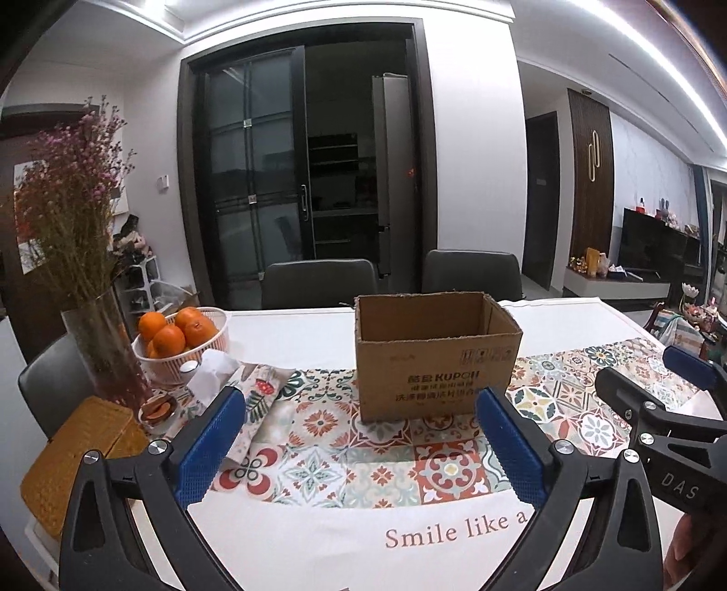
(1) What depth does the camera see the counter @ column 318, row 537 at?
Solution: 23.5 centimetres.
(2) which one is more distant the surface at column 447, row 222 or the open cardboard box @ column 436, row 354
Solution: The surface at column 447, row 222.
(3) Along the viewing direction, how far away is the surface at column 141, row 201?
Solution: 137.9 centimetres.
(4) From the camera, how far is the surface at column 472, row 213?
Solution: 144.3 centimetres.
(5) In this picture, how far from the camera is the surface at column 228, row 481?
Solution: 29.8 centimetres.
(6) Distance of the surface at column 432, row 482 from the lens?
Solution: 29.7 centimetres.
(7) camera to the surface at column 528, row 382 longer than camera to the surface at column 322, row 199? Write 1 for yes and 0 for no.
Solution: 0
